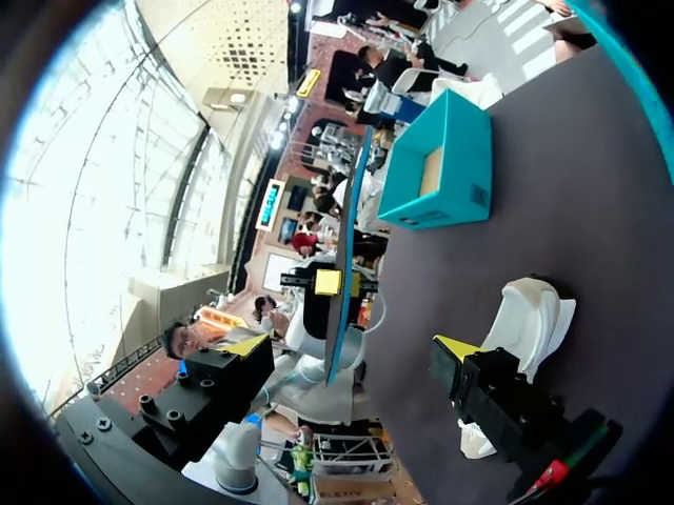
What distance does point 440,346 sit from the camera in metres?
0.098

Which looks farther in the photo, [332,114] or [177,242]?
[332,114]

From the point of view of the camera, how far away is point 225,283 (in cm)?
664.3

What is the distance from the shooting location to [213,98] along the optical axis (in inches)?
162.67

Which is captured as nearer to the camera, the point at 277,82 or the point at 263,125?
the point at 277,82

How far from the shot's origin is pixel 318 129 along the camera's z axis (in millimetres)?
4169

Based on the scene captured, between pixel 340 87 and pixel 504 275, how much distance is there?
6.966 m

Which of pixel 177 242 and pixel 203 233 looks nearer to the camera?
pixel 177 242

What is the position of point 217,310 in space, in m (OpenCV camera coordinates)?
(-3.217, 1.241, 4.484)

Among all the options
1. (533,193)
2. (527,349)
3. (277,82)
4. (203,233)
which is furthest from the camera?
(203,233)

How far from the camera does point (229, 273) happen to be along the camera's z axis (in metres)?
6.771

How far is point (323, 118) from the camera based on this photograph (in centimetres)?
599.9

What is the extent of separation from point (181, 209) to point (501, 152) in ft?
22.396

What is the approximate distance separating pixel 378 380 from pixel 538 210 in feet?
2.312

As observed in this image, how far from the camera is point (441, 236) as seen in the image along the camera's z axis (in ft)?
1.868

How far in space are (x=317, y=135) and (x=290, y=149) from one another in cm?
285.8

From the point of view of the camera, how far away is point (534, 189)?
0.921 ft

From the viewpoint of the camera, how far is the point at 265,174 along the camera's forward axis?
6796 mm

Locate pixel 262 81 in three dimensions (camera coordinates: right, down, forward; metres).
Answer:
(-2.602, -5.153, 4.495)

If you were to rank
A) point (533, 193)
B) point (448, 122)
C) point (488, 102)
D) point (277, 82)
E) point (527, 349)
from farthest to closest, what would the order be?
point (277, 82)
point (488, 102)
point (448, 122)
point (533, 193)
point (527, 349)

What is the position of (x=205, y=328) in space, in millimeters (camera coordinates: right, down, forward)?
(-3234, 1545, 3945)

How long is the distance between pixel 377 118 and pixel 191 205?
17.908 ft

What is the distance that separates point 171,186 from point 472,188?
6607 millimetres
